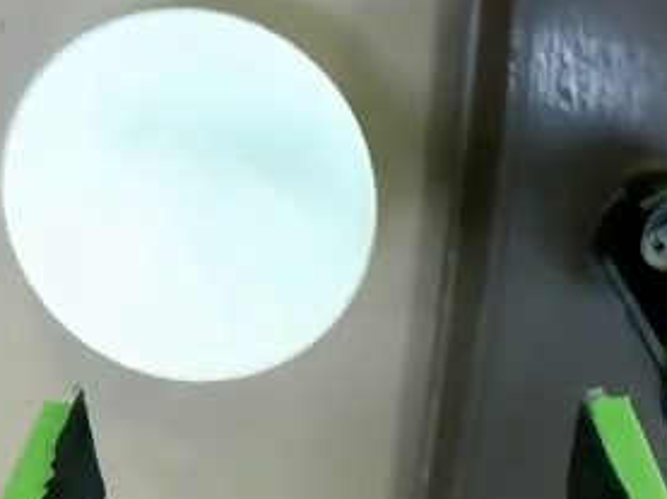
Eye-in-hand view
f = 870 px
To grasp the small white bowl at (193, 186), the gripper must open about 11.1 centimeters.
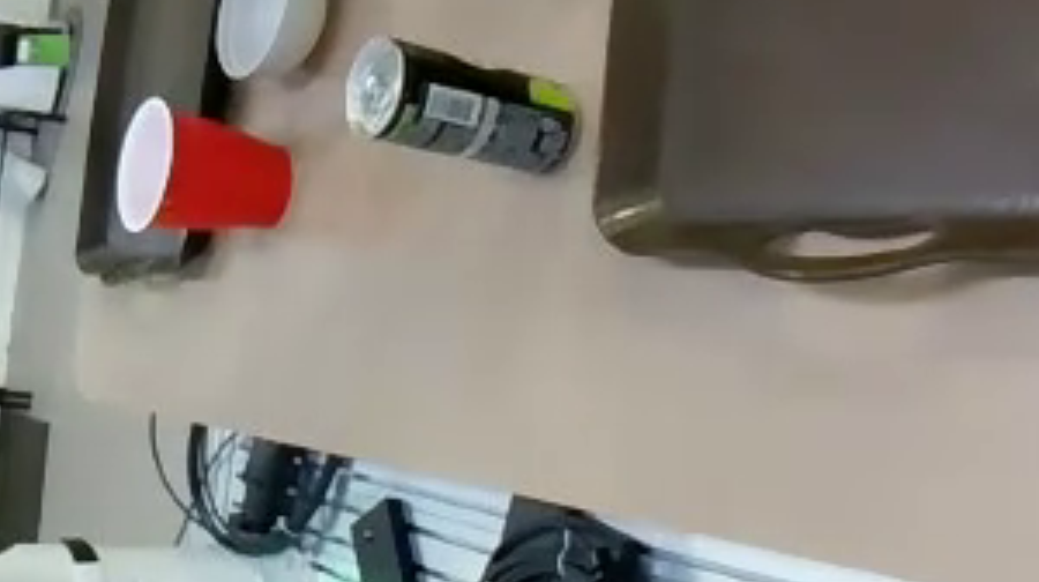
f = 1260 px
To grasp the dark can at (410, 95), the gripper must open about 4.6 centimeters.
